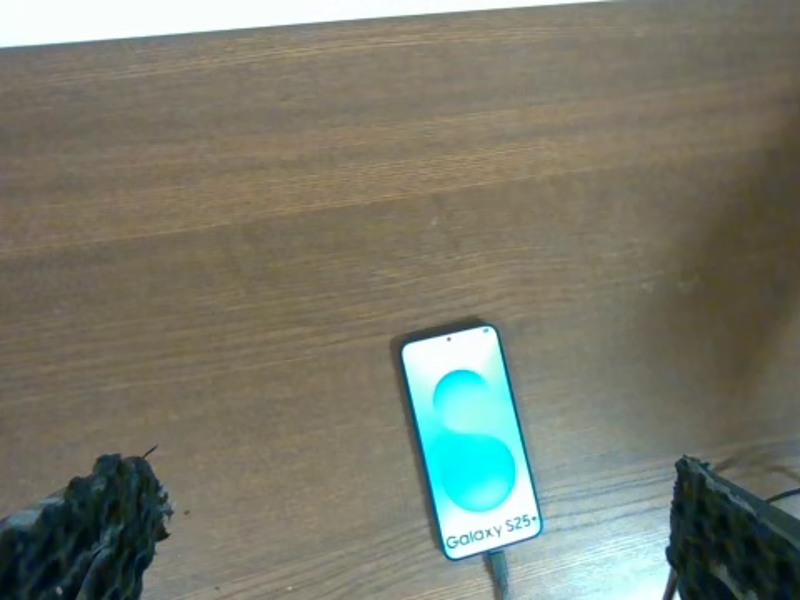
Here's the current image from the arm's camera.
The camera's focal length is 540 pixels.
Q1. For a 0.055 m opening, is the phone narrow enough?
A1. No.

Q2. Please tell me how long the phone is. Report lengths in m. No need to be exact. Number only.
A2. 0.16

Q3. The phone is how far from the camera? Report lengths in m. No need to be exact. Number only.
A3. 0.39

